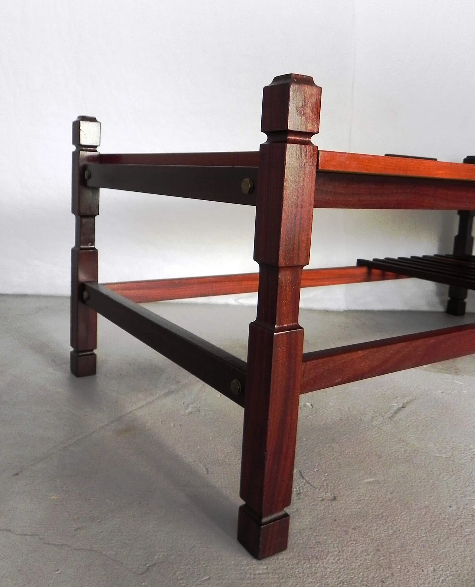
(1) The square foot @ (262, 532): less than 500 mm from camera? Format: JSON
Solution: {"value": false}
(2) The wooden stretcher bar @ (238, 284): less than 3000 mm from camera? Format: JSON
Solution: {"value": true}
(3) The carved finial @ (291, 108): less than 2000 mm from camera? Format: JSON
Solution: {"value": true}
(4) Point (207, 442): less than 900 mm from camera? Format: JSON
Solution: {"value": false}
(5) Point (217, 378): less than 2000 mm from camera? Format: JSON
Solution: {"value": true}
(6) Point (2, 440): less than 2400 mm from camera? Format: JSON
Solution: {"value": true}
